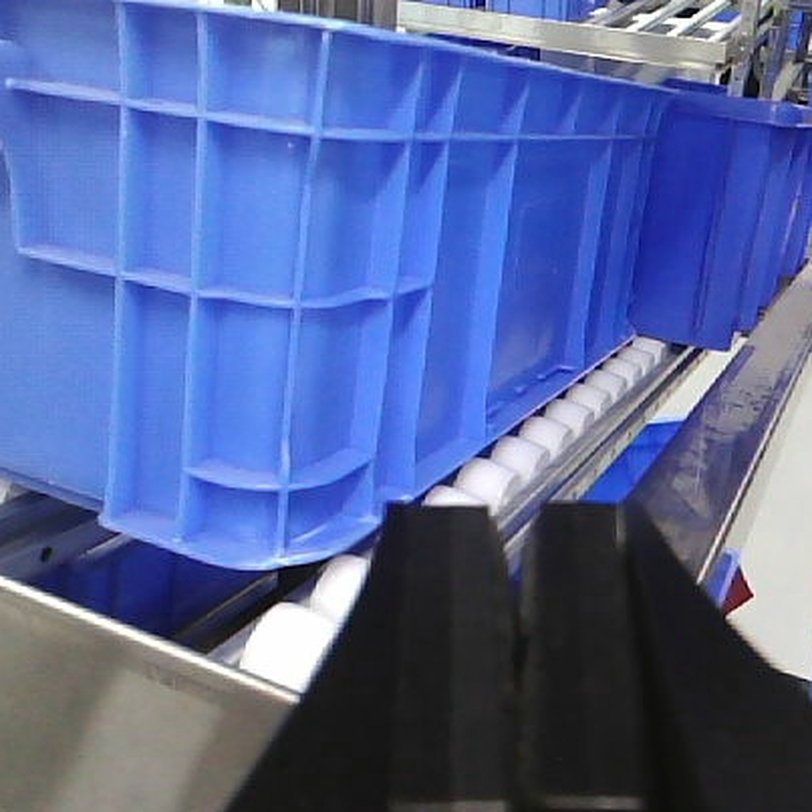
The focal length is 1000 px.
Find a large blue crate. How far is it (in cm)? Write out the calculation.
Position in the image: (246, 289)
Edges: (198, 557), (271, 14)
Apparent size = √((271 − 198)² + (557 − 14)²) = 548 px
Real size ≈ 16.3 cm
Depth = focal length × real size / apparent size = 1000 × 16.3 / 548 = 29.7 cm
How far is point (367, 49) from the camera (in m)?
0.286
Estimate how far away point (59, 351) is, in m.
0.327
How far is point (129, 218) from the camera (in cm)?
30.0
